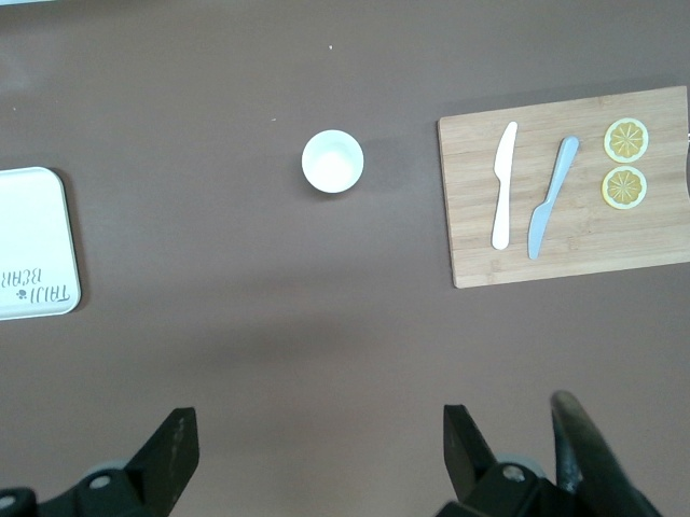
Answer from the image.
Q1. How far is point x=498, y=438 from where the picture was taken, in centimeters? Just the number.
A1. 61.9

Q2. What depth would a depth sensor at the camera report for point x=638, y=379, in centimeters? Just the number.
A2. 60.1

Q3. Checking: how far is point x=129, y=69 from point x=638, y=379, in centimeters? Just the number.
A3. 86.2

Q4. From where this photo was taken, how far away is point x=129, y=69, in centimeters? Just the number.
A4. 59.3

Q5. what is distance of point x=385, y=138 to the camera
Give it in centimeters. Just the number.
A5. 58.8

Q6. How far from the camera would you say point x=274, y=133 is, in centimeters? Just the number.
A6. 59.4

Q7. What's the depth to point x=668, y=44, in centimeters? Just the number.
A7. 55.8

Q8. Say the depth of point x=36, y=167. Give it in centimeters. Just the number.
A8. 60.6

